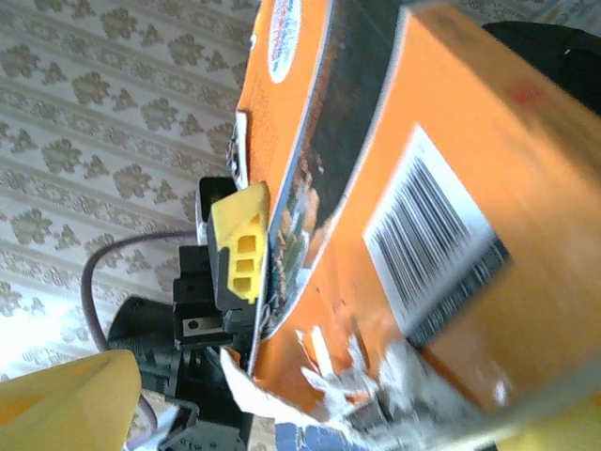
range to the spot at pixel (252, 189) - 19.4 centimeters
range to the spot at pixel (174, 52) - 72.2 centimeters
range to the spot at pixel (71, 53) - 69.5 centimeters
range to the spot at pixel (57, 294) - 66.6 centimeters
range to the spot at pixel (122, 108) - 70.2 centimeters
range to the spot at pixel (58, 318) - 66.4 centimeters
